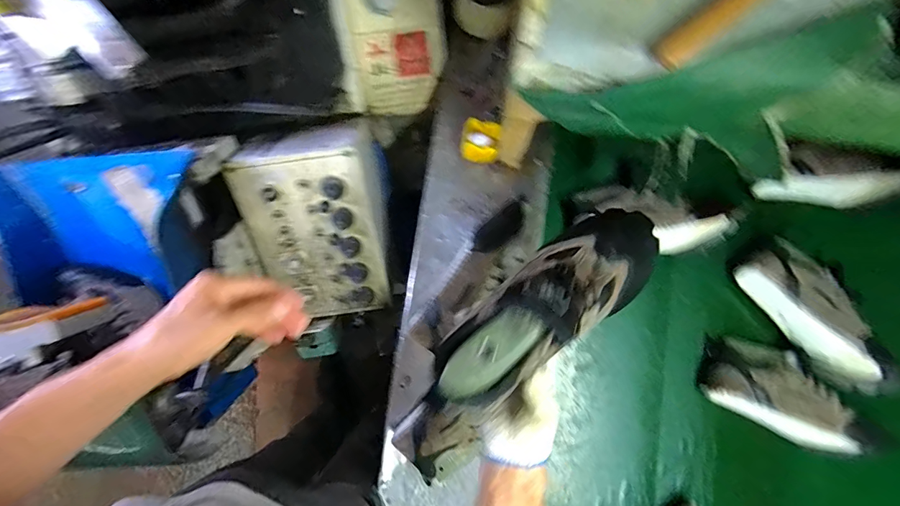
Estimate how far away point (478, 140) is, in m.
0.711
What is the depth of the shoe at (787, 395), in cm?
69.2
